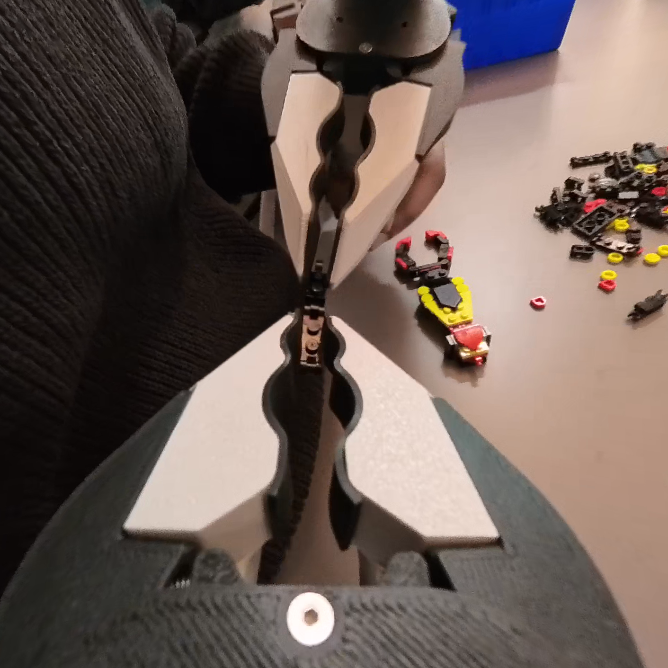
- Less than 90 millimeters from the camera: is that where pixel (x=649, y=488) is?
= No.
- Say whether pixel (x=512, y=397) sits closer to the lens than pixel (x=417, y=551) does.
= No.
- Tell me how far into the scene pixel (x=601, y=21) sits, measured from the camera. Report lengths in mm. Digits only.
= 493
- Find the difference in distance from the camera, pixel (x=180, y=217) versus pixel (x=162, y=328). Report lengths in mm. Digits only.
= 45
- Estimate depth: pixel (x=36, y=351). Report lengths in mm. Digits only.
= 139
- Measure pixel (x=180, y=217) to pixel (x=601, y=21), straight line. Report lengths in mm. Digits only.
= 566
